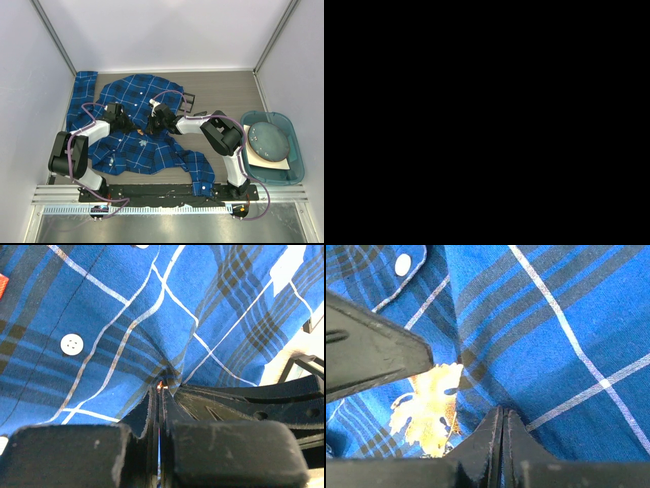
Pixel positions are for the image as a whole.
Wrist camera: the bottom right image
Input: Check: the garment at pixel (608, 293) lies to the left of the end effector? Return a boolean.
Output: False
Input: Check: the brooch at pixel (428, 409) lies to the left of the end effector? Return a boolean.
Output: True
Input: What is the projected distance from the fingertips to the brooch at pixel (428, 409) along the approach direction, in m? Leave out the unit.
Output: 0.015
